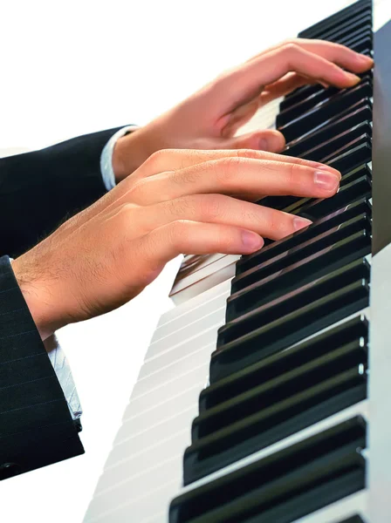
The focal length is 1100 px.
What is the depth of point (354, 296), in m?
0.511
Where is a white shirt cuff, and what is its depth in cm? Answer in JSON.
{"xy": [109, 157], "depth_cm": 96.9}
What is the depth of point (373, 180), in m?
0.592
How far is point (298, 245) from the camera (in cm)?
57.7
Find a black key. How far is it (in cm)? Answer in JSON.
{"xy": [281, 475], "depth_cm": 46.9}
